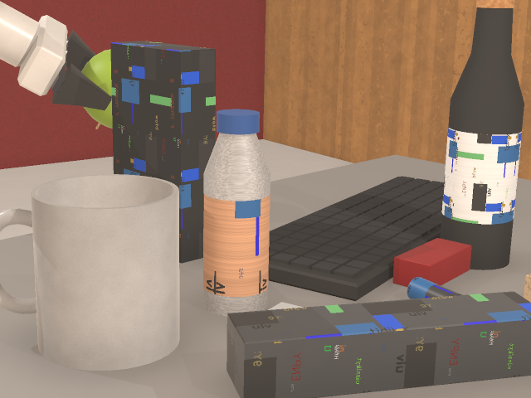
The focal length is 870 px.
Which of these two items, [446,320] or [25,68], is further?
[25,68]

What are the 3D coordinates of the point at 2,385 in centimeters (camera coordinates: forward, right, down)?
(50.7, -15.4, 10.9)

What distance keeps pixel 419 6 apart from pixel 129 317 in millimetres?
3489

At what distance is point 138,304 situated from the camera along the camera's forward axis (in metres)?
0.525

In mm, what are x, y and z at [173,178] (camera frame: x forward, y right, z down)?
(716, -76, -17)

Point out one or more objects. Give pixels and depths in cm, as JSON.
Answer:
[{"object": "bottle", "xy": [236, 217], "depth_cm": 59.8}]

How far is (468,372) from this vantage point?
1.710 ft

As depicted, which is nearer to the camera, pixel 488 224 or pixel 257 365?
pixel 257 365

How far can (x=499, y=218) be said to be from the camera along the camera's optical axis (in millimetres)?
719

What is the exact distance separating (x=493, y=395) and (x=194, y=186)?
31.3 centimetres

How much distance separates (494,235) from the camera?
721mm

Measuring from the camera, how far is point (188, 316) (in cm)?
61.6

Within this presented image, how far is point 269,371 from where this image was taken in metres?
0.487

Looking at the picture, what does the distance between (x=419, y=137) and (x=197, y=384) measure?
349.4 centimetres

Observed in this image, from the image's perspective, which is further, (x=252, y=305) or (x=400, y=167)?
(x=400, y=167)

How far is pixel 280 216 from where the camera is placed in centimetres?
87.6

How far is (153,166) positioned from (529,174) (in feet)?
9.696

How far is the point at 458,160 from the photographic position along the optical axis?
0.717 meters
